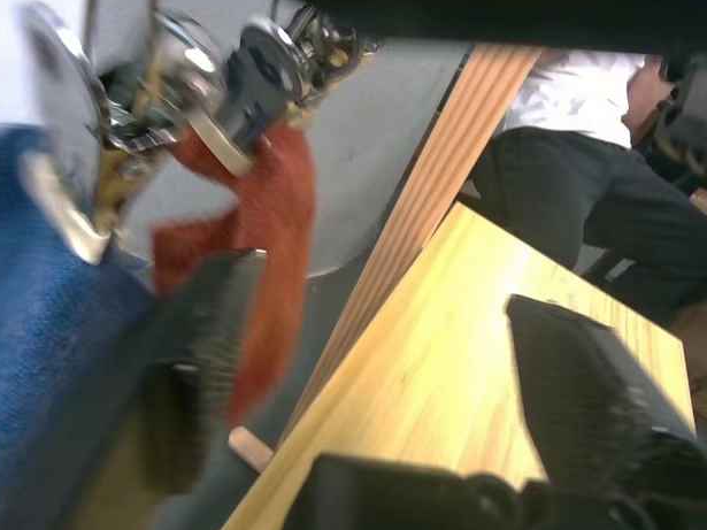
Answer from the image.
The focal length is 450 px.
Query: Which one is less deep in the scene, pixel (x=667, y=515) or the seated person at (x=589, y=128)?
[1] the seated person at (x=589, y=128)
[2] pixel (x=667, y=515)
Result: 2
